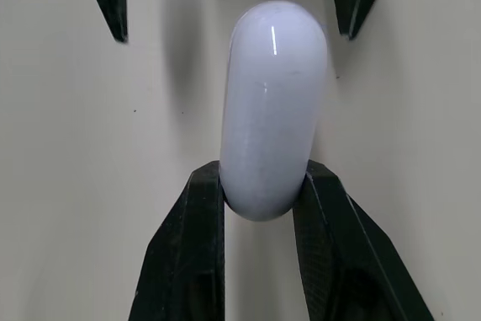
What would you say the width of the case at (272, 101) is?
21 mm.

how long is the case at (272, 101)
50 mm.

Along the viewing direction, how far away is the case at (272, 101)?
68 mm.

